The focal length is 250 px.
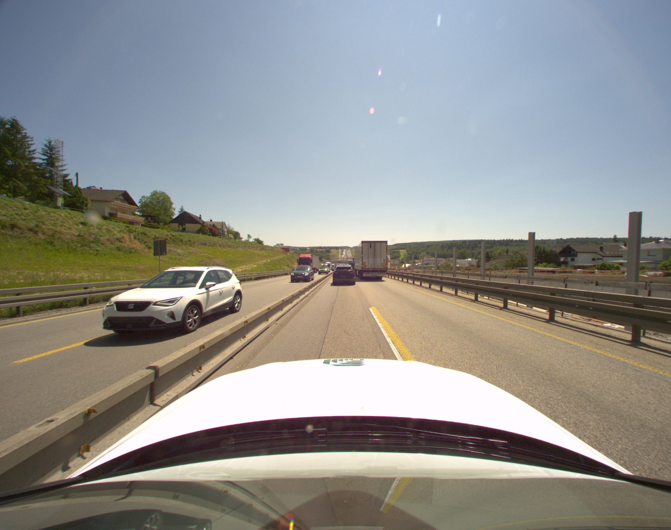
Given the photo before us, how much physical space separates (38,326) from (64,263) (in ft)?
76.9

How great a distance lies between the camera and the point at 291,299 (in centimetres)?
942

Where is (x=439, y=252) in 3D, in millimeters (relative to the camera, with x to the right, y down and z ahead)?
(11332, -1209, 28605)

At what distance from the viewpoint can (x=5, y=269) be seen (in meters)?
17.5

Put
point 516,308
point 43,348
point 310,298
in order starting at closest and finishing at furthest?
point 43,348 → point 516,308 → point 310,298

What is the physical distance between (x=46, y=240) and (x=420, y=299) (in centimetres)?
3785

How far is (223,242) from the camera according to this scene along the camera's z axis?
7621cm

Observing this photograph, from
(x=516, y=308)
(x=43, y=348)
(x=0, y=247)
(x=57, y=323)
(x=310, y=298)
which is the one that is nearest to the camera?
(x=43, y=348)

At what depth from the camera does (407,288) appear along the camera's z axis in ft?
53.4

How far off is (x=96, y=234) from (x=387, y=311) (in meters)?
42.9

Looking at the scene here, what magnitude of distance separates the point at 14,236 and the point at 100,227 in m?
12.7

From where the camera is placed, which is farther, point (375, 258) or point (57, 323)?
point (375, 258)

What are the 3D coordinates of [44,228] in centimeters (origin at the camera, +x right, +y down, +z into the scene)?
(-3293, -384, 2791)

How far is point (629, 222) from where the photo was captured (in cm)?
936

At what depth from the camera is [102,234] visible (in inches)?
1356

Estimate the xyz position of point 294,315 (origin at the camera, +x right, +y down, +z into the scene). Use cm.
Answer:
(-142, 158, 774)

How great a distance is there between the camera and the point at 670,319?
426cm

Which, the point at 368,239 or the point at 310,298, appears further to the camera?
the point at 368,239

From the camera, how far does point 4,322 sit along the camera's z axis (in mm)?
6884

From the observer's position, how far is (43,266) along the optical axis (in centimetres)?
1993

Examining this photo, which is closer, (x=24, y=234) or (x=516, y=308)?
(x=516, y=308)

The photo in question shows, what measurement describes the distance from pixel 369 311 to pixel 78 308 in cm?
1049

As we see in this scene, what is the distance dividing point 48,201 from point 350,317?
65.2 meters
